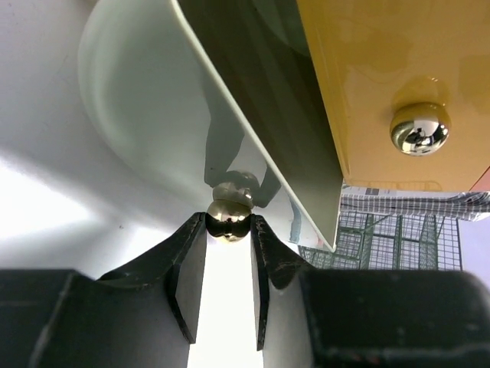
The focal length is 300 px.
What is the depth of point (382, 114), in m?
0.138
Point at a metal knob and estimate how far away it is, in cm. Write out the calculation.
Pixel: (419, 128)
Edge pixels: (420, 103), (420, 156)
Span in pixels = 156 - 103 = 53 px
Real span ≈ 2.2 cm
Distance from the camera = focal length × real span / span in pixels = 300 × 2.2 / 53 = 12.5 cm
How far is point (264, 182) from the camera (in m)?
0.136
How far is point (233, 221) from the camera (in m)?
0.143
